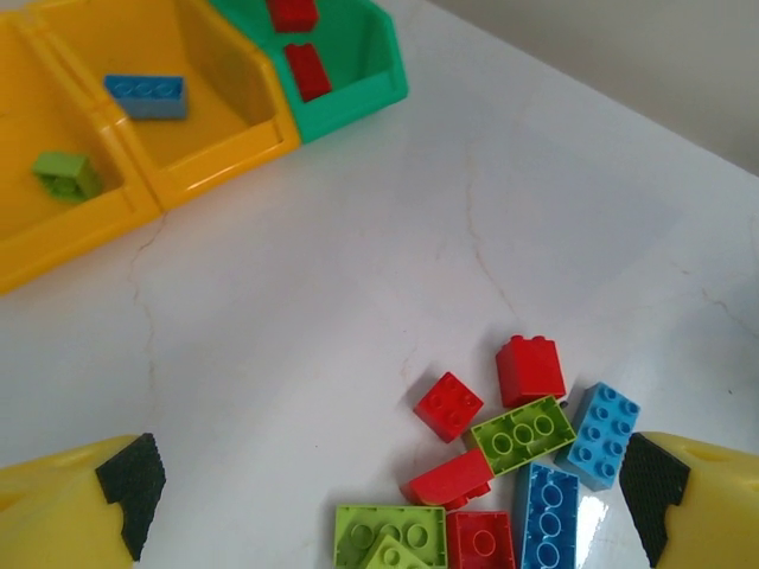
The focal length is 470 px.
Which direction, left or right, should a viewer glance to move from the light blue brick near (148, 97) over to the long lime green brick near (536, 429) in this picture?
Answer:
right
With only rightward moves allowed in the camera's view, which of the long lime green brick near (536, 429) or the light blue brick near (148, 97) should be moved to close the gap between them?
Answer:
the light blue brick
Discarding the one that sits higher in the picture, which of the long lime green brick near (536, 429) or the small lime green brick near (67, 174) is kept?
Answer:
the long lime green brick
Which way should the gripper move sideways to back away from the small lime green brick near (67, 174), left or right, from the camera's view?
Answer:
right
